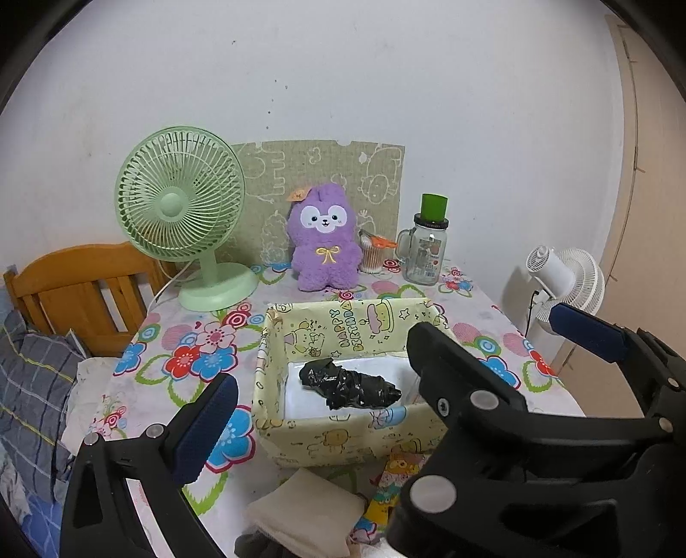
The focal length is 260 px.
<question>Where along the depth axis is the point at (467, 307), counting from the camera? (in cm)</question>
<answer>Around 47.9 centimetres.</answer>
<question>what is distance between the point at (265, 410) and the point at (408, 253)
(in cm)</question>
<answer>Estimated: 44.5 centimetres.</answer>
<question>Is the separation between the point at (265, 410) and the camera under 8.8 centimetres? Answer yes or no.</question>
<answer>No</answer>
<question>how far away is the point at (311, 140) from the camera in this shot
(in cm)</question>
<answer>The depth is 48.1 centimetres.</answer>
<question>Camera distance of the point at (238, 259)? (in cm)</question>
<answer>Looks like 59.1 centimetres.</answer>
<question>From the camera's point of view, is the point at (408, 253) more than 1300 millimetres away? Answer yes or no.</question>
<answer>No</answer>
